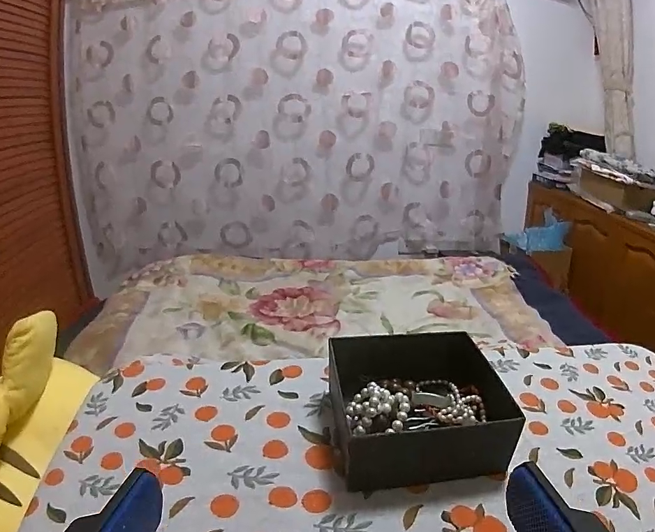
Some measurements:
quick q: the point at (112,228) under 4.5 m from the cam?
Yes
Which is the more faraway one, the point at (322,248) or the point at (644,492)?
point at (322,248)
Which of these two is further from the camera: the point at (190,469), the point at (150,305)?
point at (150,305)
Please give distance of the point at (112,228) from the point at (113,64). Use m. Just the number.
0.88
